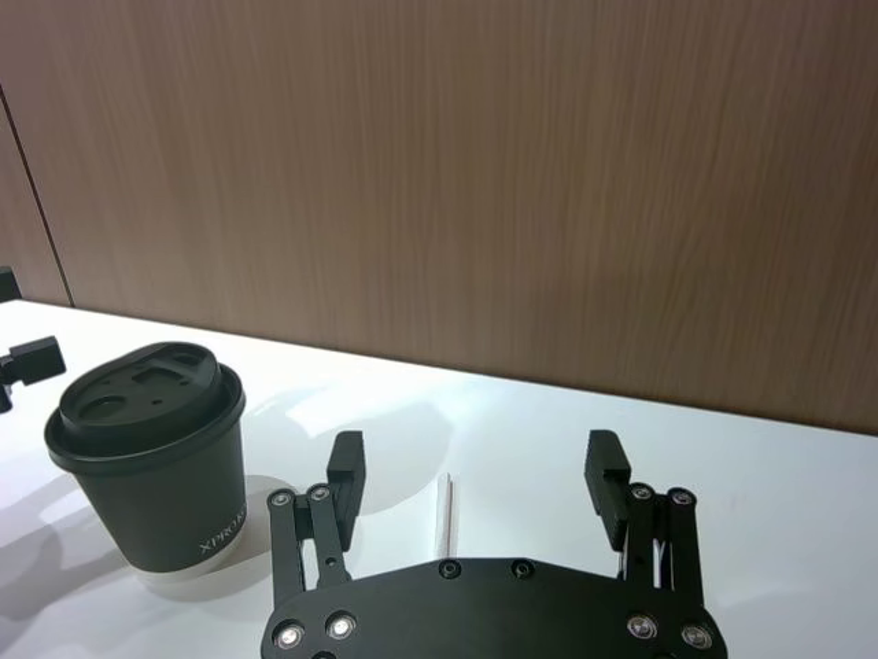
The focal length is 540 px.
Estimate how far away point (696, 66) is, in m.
0.32
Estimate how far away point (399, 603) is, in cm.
10.6
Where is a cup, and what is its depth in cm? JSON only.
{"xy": [144, 429], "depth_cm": 23.3}
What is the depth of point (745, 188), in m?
0.34
